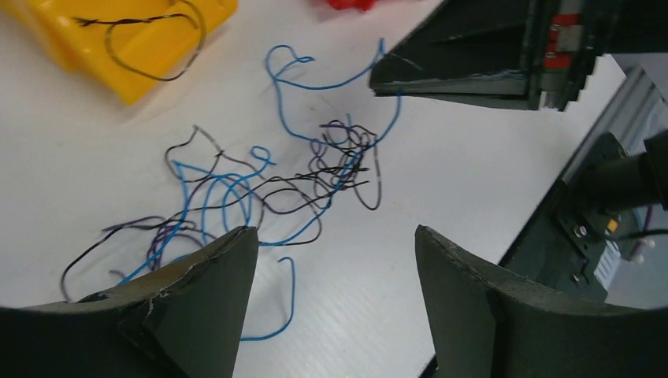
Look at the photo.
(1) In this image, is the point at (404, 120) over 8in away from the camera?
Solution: yes
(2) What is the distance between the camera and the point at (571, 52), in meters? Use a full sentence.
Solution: The point at (571, 52) lies at roughly 0.121m from the camera.
